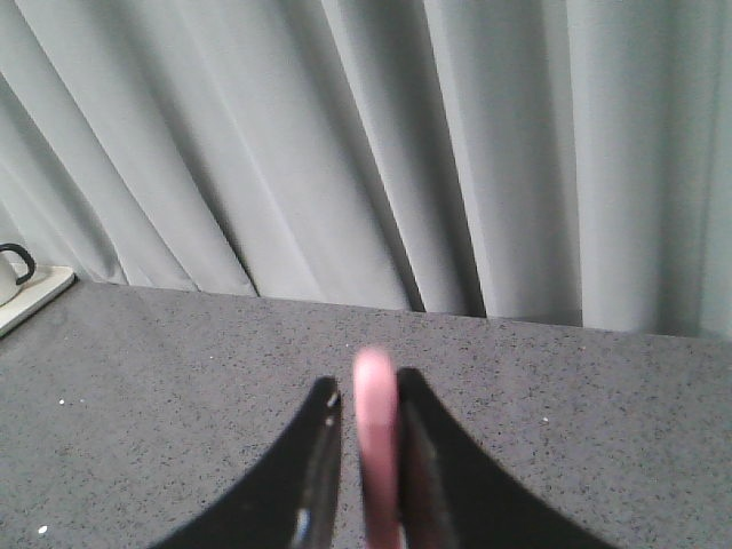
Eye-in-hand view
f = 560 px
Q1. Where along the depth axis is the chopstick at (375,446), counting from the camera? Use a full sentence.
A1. By my estimate, the chopstick at (375,446) is 0.096 m from the camera.

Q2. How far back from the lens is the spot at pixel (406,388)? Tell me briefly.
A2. The depth of the spot at pixel (406,388) is 0.103 m.

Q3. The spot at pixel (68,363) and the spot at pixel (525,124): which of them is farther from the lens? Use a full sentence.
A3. Of the spot at pixel (68,363) and the spot at pixel (525,124), the camera is farther from the spot at pixel (68,363).

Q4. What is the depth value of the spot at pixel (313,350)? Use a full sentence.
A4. The camera sees the spot at pixel (313,350) at a depth of 0.544 m.

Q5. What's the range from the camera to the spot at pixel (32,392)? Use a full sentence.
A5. The spot at pixel (32,392) appears at a camera distance of 0.621 m.

